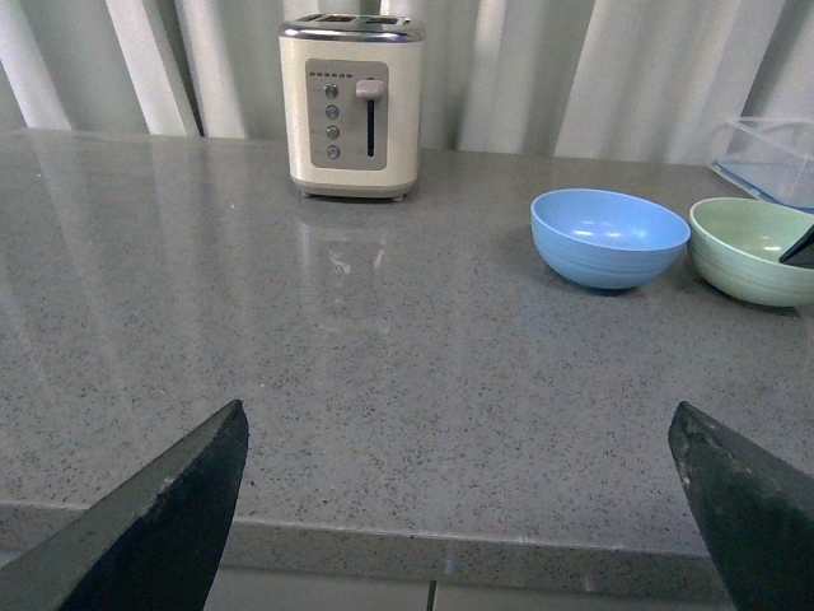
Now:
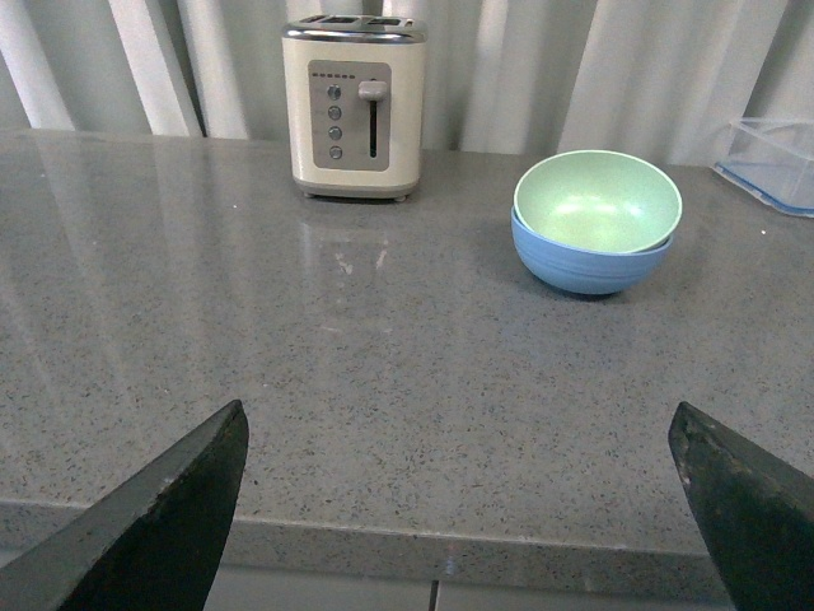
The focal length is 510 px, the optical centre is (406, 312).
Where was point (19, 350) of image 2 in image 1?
[15, 351]
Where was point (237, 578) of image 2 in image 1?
[235, 579]
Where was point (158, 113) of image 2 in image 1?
[155, 113]
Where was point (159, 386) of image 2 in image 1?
[155, 386]
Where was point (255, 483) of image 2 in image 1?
[251, 483]
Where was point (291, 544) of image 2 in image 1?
[288, 545]
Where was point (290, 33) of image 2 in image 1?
[287, 32]
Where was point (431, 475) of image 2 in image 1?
[429, 475]
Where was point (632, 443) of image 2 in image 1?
[630, 443]
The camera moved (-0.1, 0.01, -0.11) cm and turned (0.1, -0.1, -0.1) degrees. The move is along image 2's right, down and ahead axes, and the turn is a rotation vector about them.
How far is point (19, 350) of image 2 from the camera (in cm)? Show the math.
Match in image 1: (15, 351)
Lens distortion: small
With the camera's turn undone = (15, 351) rotated by (-0.1, 0.1, 0.1) degrees = (16, 351)
Parallax in x = 16 - 19 = -3 px, too small to triangulate
Estimated depth ≈ 34.7 cm
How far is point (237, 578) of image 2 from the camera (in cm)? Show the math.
Match in image 1: (235, 579)
Lens distortion: small
With the camera's turn undone = (235, 579) rotated by (-0.1, 0.1, 0.1) degrees = (235, 580)
Parallax in x = 235 - 237 = -2 px, too small to triangulate
Estimated depth ≈ 25.7 cm
